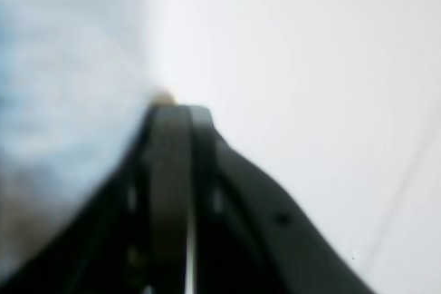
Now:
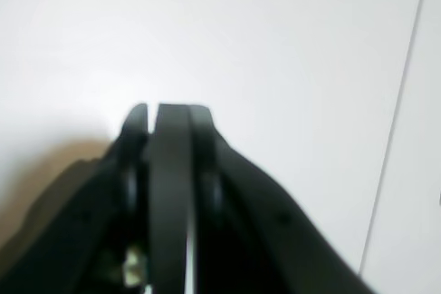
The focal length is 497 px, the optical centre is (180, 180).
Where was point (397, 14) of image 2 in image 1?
[405, 173]
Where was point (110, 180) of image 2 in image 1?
on the gripper
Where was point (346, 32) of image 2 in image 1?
[340, 200]
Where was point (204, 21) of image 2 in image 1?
hidden
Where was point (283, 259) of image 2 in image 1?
on the gripper
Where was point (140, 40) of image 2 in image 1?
hidden
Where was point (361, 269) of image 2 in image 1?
out of view
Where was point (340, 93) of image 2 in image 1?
hidden
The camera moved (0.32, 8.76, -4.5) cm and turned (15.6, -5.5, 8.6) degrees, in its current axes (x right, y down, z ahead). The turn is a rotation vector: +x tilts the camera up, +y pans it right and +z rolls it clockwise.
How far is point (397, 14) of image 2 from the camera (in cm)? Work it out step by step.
Match in image 1: (405, 173)
Lens distortion: small
Corrected for the turn = (405, 173) rotated by (-15.6, 5.5, -8.6) degrees = (479, 273)
Shift in y = 273 - 14 = 259 px
Pixels from centre = 273 - 180 = 93 px
Depth = (focal length × move down - pixels from centre × move ahead) / shift = (497 × 8.76 - 93 × (-4.5)) / 259 = (4353.72 - (-418.5)) / 259 = 4772.22 / 259 = 18.4 cm
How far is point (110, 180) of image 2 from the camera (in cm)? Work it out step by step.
Match in image 1: it moves with the camera, so can't triangulate
Estimated depth ≈ 9.1 cm
